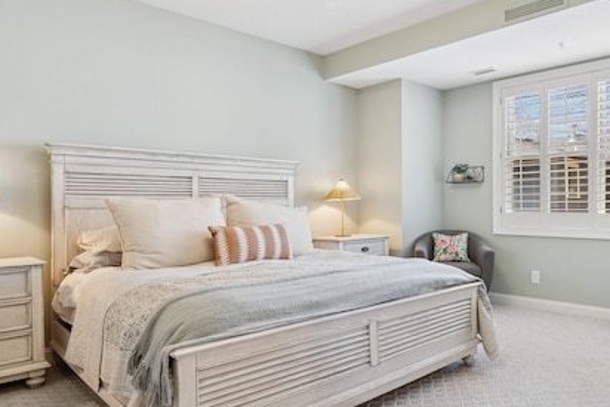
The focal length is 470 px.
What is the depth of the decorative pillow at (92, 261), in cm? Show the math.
Opposite edges: (69, 262), (121, 260)
Physical span: about 33.4 cm
Apparent span = sqrt((121 - 69)^2 + (262 - 260)^2) = 52 px
Depth = focal length * physical span / apparent span = 470 * 33.4 / 52 = 301.9 cm
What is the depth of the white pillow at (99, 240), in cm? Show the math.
Opposite edges: (76, 242), (120, 239)
Physical span: about 28.5 cm
Apparent span = sqrt((120 - 76)^2 + (242 - 239)^2) = 44 px
Depth = focal length * physical span / apparent span = 470 * 28.5 / 44 = 304.4 cm
